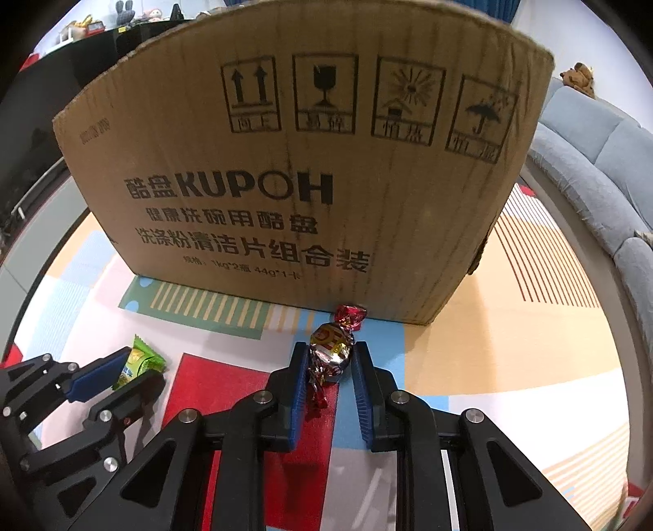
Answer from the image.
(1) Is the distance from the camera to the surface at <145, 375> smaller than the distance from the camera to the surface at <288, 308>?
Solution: Yes
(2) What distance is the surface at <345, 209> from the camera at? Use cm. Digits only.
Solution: 8.8
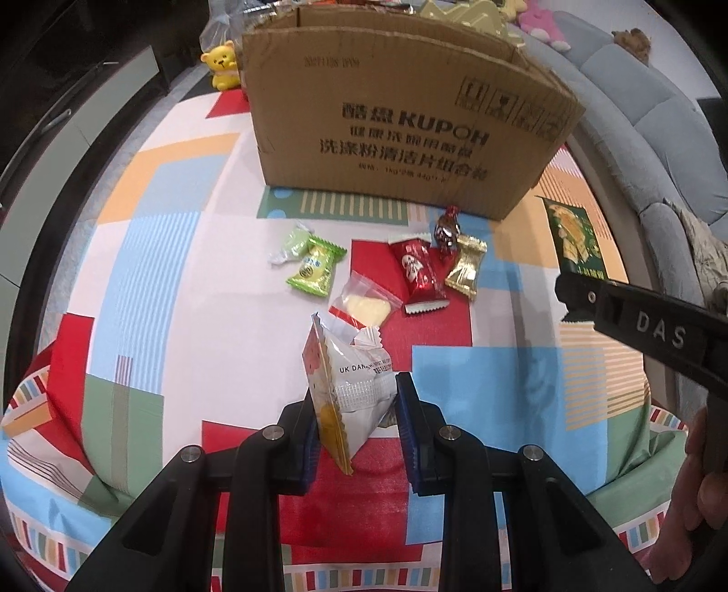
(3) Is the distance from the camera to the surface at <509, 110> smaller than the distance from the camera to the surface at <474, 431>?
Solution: Yes
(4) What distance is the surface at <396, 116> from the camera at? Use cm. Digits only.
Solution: 15.5
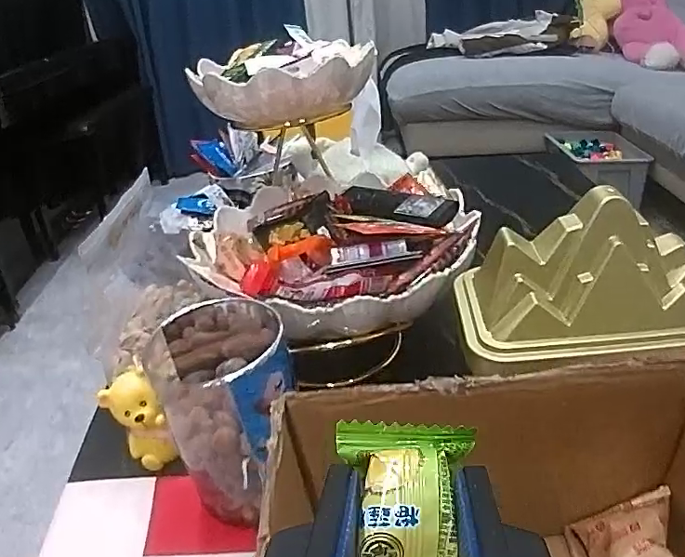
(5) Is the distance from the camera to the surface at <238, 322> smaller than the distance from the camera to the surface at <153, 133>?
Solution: Yes
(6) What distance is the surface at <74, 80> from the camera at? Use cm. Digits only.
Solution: 184.7
